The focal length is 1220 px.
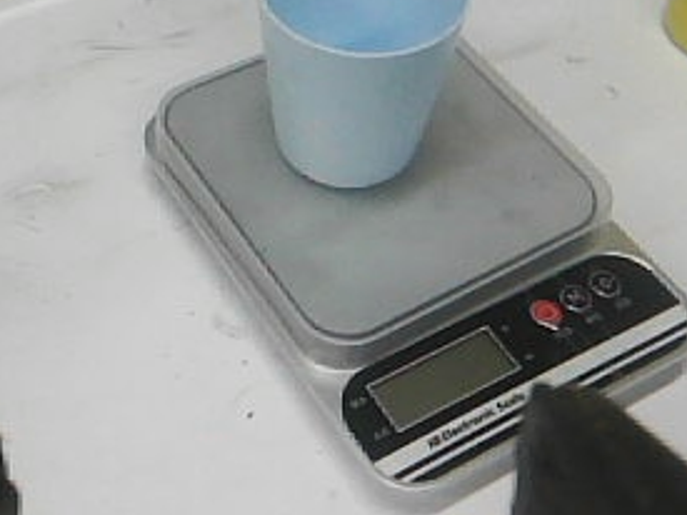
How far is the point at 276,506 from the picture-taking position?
42.9 centimetres

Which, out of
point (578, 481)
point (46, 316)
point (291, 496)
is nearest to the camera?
point (578, 481)

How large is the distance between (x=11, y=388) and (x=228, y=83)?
0.494ft

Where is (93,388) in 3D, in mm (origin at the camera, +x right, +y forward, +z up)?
(-92, 452, -48)

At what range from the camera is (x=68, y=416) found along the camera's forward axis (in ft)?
1.46

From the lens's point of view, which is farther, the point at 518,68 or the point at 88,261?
the point at 518,68

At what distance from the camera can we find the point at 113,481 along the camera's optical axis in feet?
1.41

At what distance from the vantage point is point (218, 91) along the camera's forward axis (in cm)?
49.8

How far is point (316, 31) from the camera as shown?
457mm

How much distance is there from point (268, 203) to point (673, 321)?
0.16 meters

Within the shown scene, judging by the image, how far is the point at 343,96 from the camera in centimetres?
41.9

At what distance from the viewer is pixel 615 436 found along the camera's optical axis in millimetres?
104

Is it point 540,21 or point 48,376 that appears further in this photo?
point 540,21

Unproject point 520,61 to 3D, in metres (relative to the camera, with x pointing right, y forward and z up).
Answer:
(0.084, 0.580, 0.093)

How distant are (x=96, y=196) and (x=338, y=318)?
134 mm

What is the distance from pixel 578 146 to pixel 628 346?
12.1cm

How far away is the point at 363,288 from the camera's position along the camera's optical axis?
44.5 centimetres

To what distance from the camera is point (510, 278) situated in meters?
0.46

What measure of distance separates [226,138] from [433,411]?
0.14 metres

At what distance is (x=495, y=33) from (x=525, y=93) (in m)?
0.04

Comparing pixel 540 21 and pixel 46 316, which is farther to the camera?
pixel 540 21

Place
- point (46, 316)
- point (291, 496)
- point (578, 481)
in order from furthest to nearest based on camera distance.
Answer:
point (46, 316) → point (291, 496) → point (578, 481)

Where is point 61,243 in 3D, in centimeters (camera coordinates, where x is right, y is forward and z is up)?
(-11.5, 49.3, 0.6)
